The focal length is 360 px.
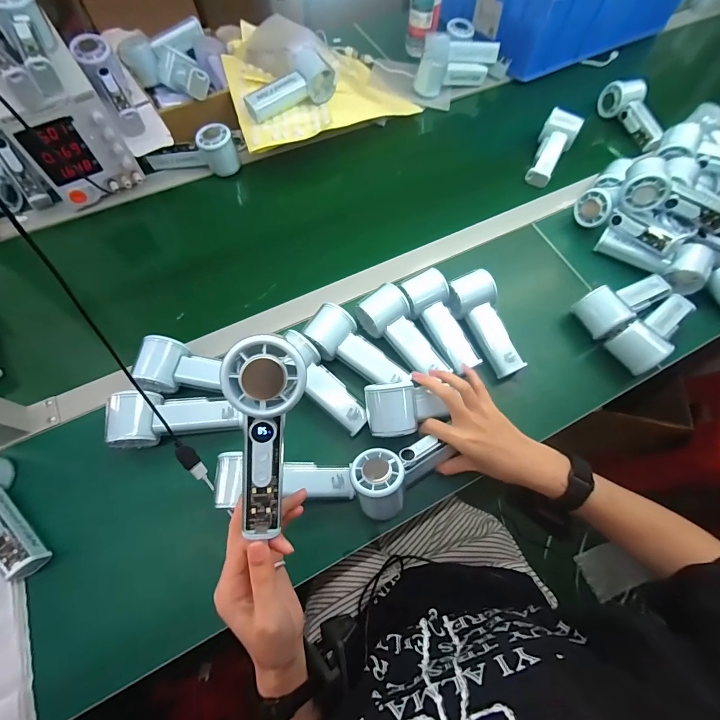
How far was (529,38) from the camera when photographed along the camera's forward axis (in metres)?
0.726

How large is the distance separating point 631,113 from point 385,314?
707 millimetres

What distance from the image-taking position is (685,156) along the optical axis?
0.580 metres

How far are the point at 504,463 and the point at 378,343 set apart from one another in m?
0.222

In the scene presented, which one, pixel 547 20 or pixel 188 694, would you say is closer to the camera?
pixel 188 694

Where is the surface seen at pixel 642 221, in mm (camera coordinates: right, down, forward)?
(434, -213, 554)

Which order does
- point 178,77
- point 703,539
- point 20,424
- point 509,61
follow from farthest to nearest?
point 509,61 → point 178,77 → point 20,424 → point 703,539

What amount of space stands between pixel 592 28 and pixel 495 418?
0.928 meters

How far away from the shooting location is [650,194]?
53.5 centimetres

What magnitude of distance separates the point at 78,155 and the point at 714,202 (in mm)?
977

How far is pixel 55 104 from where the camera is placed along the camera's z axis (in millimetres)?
481

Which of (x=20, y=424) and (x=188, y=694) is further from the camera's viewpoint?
(x=188, y=694)

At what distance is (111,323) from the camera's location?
2.876ft

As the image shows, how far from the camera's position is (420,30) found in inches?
31.19

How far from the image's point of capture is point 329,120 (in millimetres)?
608

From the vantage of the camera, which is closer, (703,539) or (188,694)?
(703,539)

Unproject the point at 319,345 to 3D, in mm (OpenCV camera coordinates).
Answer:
(-51, -18, 459)

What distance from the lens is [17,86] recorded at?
449 millimetres

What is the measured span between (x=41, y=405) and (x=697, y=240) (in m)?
0.985

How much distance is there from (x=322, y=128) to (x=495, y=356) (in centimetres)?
46.5

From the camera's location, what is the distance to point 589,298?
1.701 ft

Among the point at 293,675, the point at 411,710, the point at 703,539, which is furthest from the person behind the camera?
the point at 703,539

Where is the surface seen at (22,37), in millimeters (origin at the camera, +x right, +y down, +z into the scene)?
(-432, -413, 461)
